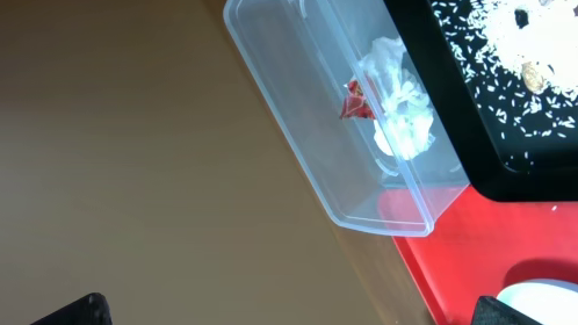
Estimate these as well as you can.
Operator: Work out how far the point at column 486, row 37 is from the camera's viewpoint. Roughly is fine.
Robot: 33 centimeters.
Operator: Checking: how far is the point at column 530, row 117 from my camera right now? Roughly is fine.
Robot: 33 centimeters.
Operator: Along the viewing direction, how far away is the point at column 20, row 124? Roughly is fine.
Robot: 56 centimeters.
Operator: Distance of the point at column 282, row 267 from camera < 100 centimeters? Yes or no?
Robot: Yes.
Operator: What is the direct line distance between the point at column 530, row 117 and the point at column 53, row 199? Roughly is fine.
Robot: 63 centimeters.
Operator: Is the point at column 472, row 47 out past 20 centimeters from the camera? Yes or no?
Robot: Yes.
